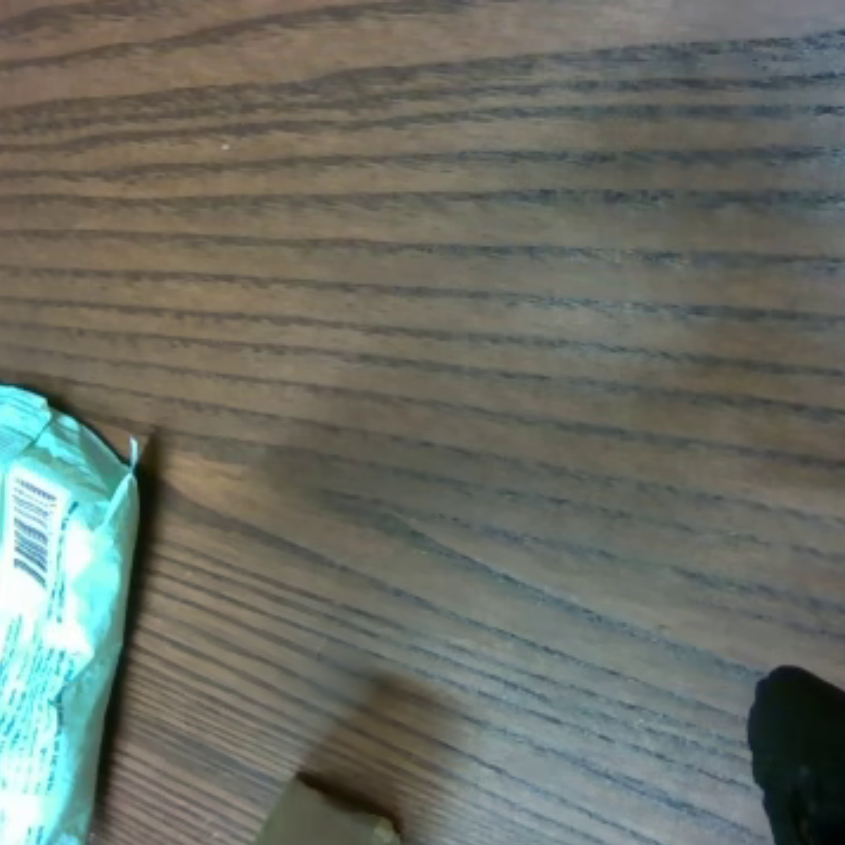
In photo terms, if a rope tied to the teal packet @ (1, 510) is pulled rightwards, does the teal packet @ (1, 510) move toward the centre or away from the centre?
A. away from the centre
B. toward the centre
B
Turning the camera which way, left or right, would fail to move the teal packet @ (1, 510) toward the centre of the frame?
A. left
B. right
B
